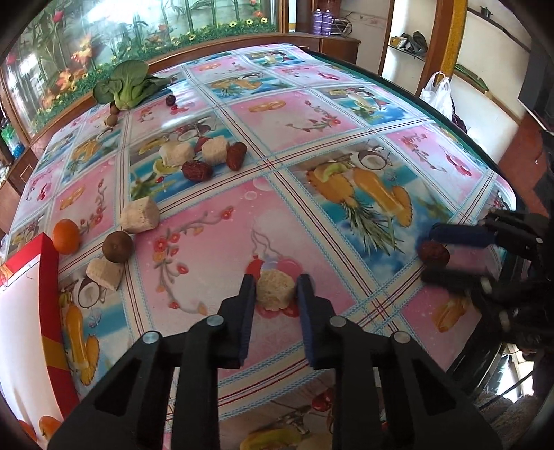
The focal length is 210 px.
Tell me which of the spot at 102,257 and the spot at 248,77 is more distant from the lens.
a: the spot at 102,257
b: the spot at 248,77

b: the spot at 248,77

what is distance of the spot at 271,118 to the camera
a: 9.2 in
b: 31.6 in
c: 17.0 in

a: 9.2 in

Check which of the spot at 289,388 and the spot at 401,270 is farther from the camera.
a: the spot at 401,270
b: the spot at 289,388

a: the spot at 401,270

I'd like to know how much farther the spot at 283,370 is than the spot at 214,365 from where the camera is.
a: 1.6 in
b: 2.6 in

a: 1.6 in

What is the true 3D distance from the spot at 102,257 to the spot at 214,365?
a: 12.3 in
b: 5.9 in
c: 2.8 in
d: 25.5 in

b: 5.9 in

